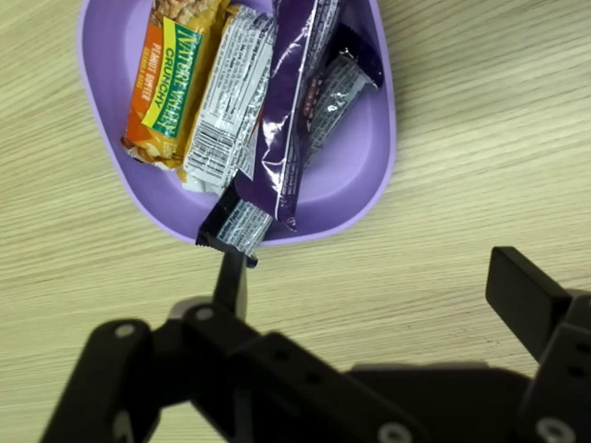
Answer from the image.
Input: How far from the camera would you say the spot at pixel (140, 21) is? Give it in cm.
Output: ~27.8 cm.
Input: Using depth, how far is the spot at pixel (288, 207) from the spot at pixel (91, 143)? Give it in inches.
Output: ~6.9 in.
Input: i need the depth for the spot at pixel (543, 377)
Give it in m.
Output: ~0.087 m.
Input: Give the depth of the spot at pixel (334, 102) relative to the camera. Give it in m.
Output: ~0.259 m.
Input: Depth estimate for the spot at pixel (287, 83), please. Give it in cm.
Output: ~22.2 cm.
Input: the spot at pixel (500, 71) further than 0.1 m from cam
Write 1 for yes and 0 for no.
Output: 1
